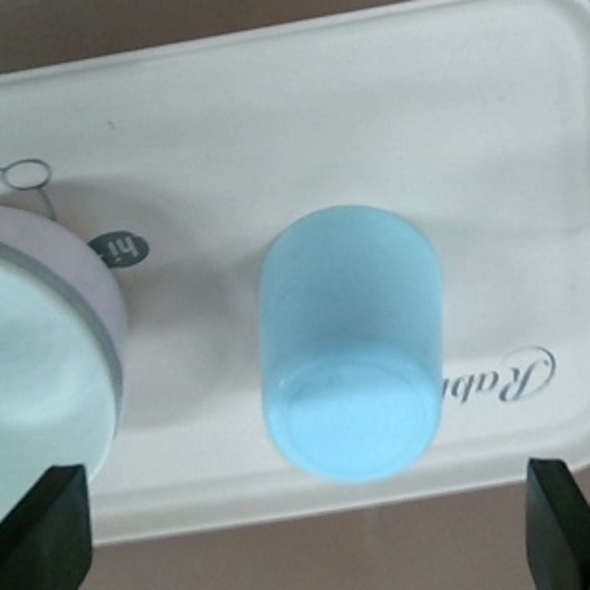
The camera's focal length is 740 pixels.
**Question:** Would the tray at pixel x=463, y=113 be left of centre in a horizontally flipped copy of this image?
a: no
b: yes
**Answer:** b

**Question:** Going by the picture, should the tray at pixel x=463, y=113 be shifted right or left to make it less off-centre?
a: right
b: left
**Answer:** b

